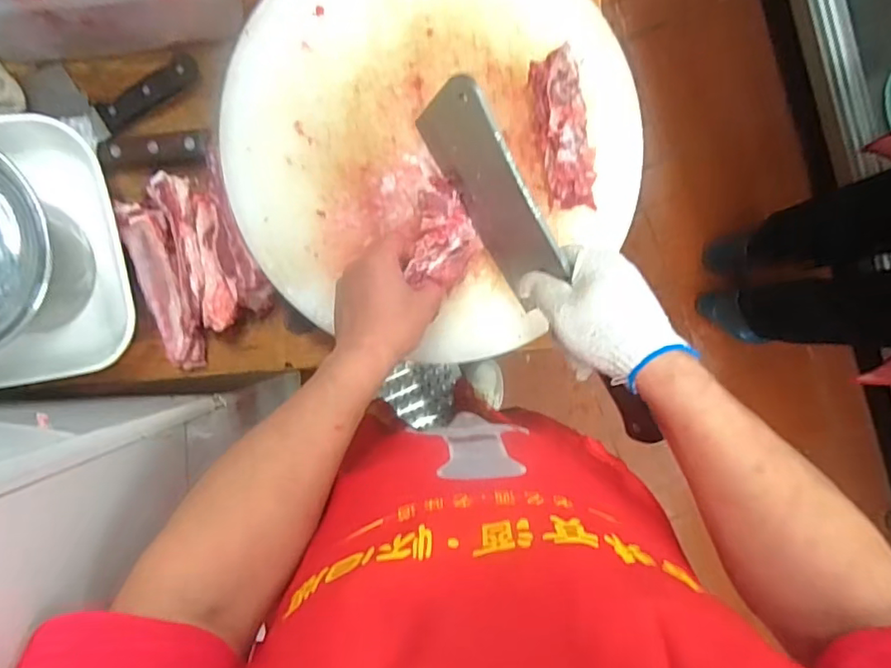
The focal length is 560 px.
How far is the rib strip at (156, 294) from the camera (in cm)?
59.7
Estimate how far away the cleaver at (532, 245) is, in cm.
48.3
